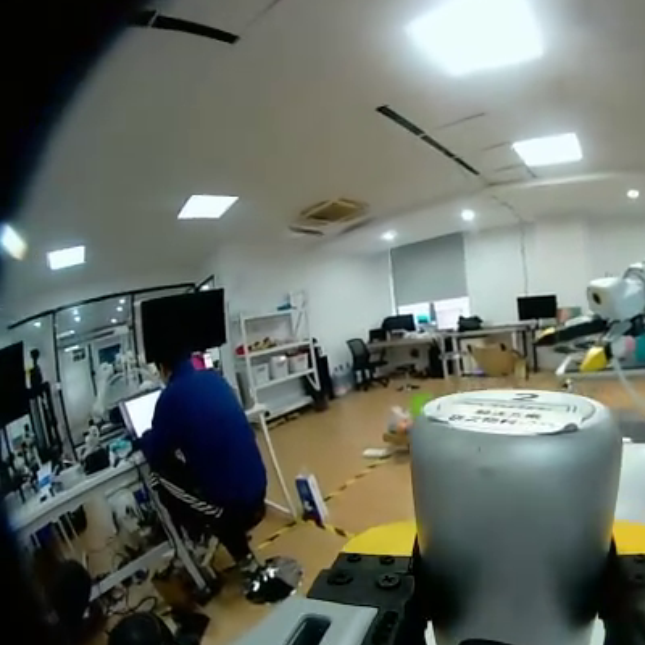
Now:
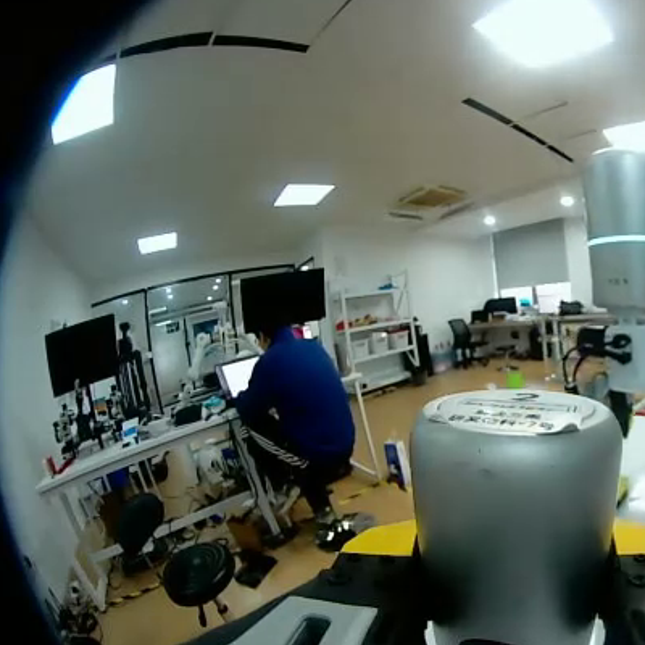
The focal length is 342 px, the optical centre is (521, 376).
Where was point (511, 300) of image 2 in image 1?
[409, 317]
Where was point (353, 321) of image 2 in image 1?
[253, 345]
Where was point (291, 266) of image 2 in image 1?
[191, 286]
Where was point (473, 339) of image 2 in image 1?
[372, 359]
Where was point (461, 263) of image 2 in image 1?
[360, 280]
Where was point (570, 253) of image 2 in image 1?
[468, 268]
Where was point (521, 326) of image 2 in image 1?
[420, 344]
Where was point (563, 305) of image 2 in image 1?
[462, 321]
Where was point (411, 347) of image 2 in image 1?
[311, 370]
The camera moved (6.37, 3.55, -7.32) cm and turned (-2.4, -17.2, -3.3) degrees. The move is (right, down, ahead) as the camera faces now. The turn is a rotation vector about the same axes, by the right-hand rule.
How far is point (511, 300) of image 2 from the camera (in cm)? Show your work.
Match in image 1: (409, 317)
Lens distortion: small
Corrected for the turn = (409, 317) rotated by (2.4, 17.2, 3.3) degrees = (519, 302)
Shift in x = 519 - 511 = 8 px, too small to triangulate
Depth ~ 582.9 cm
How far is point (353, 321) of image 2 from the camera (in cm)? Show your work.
Match in image 1: (253, 345)
Lens distortion: too large to triangulate
Depth ~ 437.2 cm
